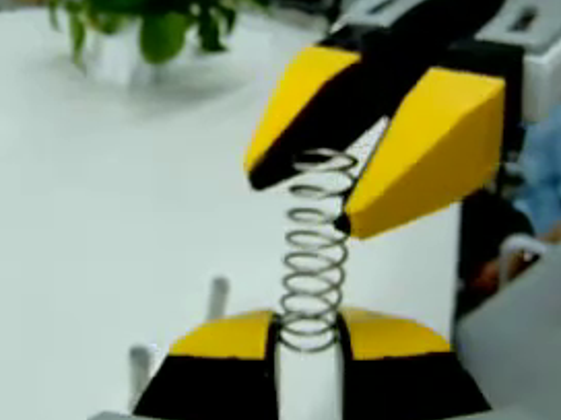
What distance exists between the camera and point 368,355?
0.09 meters

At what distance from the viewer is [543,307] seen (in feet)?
0.94

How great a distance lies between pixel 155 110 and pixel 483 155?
1.952 feet

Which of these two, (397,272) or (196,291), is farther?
(397,272)

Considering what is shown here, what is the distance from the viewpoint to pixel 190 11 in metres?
0.62

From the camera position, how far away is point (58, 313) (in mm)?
280

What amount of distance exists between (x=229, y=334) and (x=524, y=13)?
0.430 feet

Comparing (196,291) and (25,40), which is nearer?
(196,291)

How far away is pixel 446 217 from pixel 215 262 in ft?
1.04

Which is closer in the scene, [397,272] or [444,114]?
[444,114]

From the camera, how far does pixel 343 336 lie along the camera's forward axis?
98mm

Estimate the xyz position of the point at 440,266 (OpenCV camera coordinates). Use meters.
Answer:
(0.167, 0.066, 0.445)

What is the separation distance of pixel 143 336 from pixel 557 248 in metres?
0.32

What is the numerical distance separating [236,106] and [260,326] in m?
0.66

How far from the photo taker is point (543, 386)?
0.805ft

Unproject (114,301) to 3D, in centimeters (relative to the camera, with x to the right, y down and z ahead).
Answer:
(-12.2, 7.3, 30.8)

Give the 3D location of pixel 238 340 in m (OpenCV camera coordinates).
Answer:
(-0.010, 0.030, 0.096)

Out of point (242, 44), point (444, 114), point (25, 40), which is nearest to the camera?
point (444, 114)

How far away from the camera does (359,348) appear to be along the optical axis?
0.297 ft

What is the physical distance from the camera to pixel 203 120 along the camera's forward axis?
2.104 feet

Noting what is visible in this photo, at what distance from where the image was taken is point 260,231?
0.43m

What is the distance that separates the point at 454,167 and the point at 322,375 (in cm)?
24.0

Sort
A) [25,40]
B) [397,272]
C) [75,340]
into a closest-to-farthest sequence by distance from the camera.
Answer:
1. [75,340]
2. [397,272]
3. [25,40]
